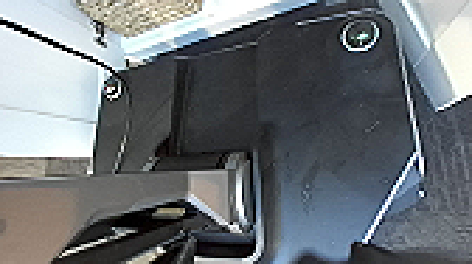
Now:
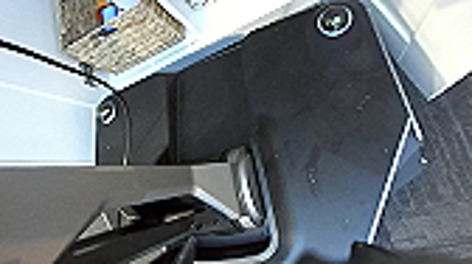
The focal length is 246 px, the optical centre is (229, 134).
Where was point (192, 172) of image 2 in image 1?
[188, 178]
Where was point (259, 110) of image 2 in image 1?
[266, 116]
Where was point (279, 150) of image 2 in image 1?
[279, 159]
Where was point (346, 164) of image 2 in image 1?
[344, 186]
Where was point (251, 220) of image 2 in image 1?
[239, 227]
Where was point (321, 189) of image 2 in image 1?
[314, 207]
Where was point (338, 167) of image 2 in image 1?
[335, 187]
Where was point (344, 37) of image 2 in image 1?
[366, 55]
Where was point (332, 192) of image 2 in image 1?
[325, 211]
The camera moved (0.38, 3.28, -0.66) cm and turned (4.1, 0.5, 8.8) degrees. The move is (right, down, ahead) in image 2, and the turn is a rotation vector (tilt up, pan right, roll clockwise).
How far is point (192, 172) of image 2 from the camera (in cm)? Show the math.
In image 1: (188, 178)
Lens distortion: small
Without the rotation = (188, 178) rotated by (-4.1, -0.5, -8.8) degrees = (194, 203)
Disparity in y = 203 - 172 = 31 px
Pixels from centre = 203 - 134 = 69 px
Depth = (focal length * move down - pixels from centre * move ahead) / disparity = (246 * 3.28 - 69 * (-0.66)) / 31 = (806.88 - (-45.54)) / 31 = 852.42 / 31 = 27.5 cm
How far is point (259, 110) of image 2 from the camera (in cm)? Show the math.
In image 1: (266, 116)
Lens distortion: small
Without the rotation = (266, 116) rotated by (-4.1, -0.5, -8.8) degrees = (262, 128)
Disparity in y = 128 - 110 = 18 px
Pixels from centre = 128 - 134 = -6 px
Depth = (focal length * move down - pixels from centre * move ahead) / disparity = (246 * 3.28 - (-6) * (-0.66)) / 18 = (806.88 - 3.96) / 18 = 802.92 / 18 = 44.6 cm
